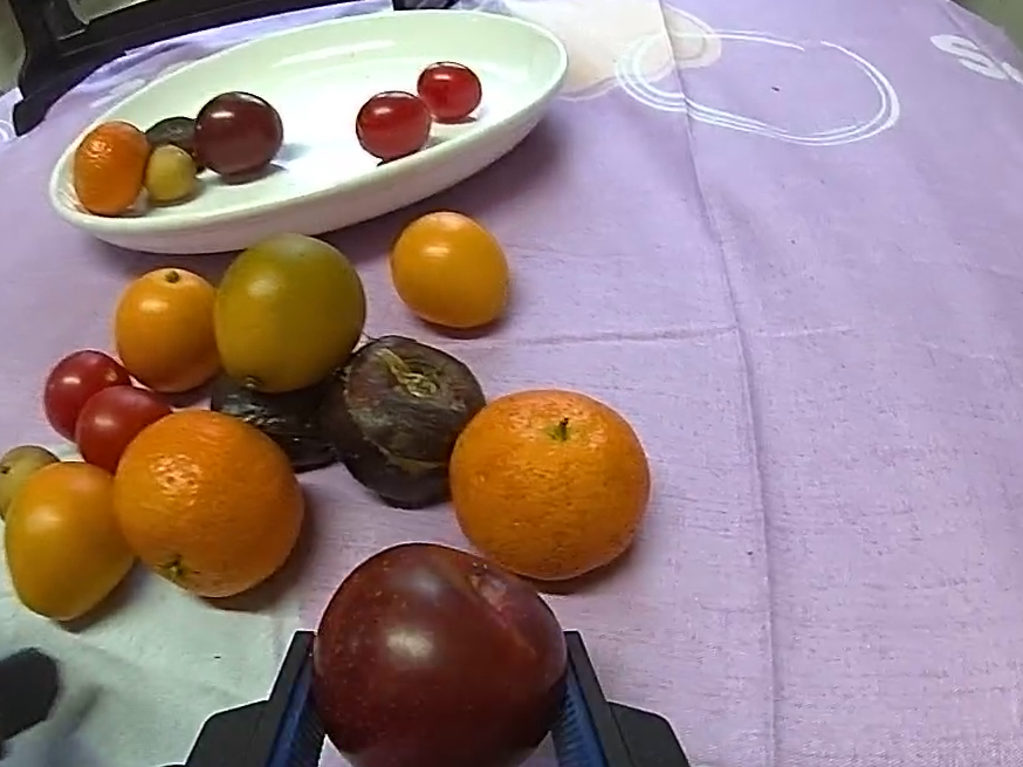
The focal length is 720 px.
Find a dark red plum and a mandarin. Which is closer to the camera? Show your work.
Dark red plum: at (438, 669), depth ≈ 9.5 cm
Mandarin: at (549, 485), depth ≈ 14.4 cm
Depths: 9.5 < 14.4
Answer: dark red plum
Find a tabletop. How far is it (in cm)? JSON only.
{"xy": [961, 435], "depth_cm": 16.2}
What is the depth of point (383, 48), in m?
0.374
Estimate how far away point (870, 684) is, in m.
0.130
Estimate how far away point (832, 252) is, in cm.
21.6
